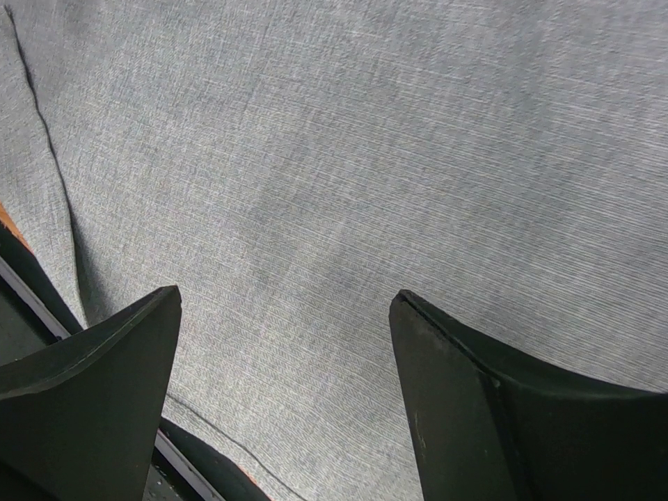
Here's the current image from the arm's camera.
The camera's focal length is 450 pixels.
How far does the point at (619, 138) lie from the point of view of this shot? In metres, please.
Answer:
0.162 m
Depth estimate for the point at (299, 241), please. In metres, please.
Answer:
0.202 m
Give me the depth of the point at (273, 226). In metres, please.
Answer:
0.206 m
